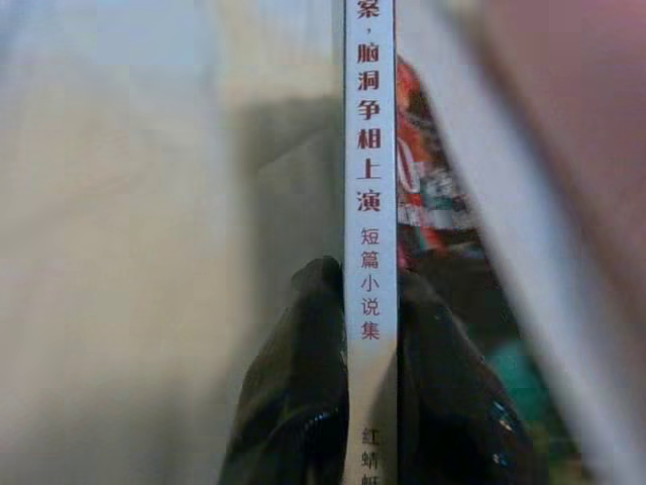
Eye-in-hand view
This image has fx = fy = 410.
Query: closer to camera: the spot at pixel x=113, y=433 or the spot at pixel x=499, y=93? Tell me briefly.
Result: That's the spot at pixel x=113, y=433.
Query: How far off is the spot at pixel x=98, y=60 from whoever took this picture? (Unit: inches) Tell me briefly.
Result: Around 6.7in.
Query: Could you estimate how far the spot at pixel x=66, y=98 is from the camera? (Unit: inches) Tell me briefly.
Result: Maybe 6.1in.
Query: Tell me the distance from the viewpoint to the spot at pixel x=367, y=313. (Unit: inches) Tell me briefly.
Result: 2.9in from the camera.
